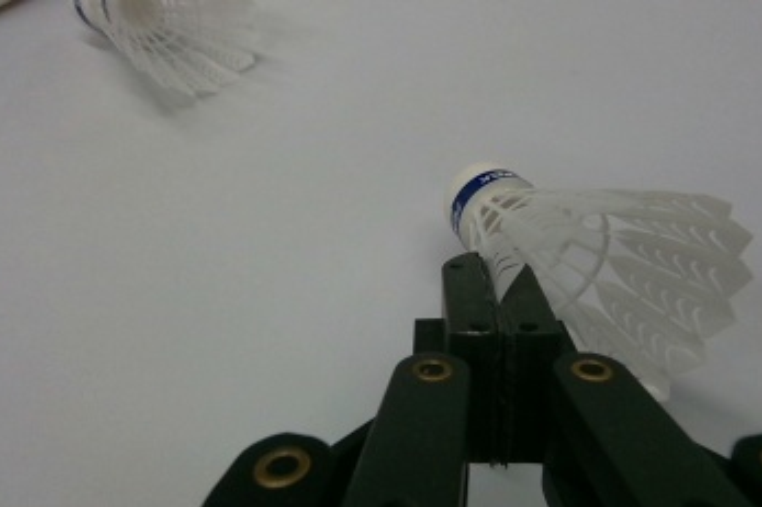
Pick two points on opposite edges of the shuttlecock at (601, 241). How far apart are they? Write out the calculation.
True span ≈ 7.9 cm
Endpoints: (486, 167), (729, 324)
Span in pixels = sqrt((729 - 486)^2 + (324 - 167)^2) = 289 px
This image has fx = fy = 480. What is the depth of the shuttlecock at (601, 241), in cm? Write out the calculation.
Depth = focal length * true span / span in pixels = 480 * 7.9 / 289 = 13.1 cm
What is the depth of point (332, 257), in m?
0.17
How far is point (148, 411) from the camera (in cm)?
14.0
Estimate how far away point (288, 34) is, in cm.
25.1
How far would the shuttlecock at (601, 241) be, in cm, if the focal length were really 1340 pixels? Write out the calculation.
Depth = focal length * true span / span in pixels = 1340 * 7.9 / 289 = 36.6 cm
